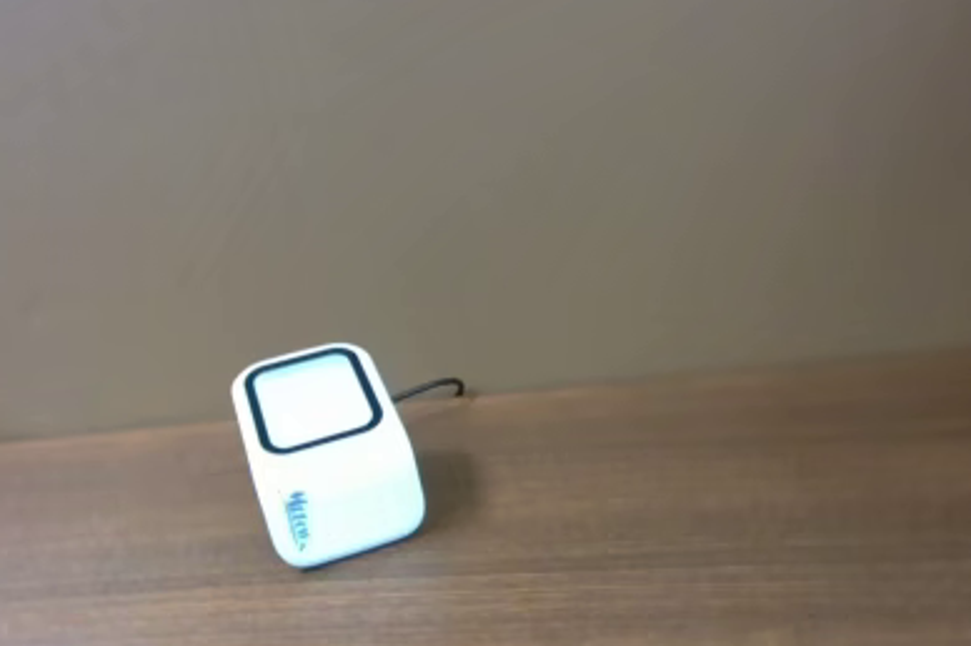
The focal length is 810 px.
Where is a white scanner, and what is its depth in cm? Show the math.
Position in the image: (329, 449)
Opposite edges: (251, 475), (401, 428)
Apparent span = √((401 - 251)² + (475 - 428)²) = 157 px
Actual span ≈ 8.8 cm
Depth = focal length × actual span / apparent span = 810 × 8.8 / 157 = 45.4 cm
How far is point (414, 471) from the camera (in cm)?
46.8
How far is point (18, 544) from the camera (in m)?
0.540
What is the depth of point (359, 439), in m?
0.462
